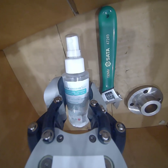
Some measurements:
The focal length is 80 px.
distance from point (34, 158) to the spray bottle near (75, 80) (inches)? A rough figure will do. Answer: I get 3 in.
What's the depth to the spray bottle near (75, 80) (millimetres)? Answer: It's 94 mm away.
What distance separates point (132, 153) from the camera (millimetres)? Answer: Close to 128 mm.
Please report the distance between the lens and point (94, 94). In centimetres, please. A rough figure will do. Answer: Point (94, 94) sits about 11 cm away.
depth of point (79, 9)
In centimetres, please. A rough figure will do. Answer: The camera is 8 cm from point (79, 9).
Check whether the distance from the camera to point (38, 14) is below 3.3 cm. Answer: no
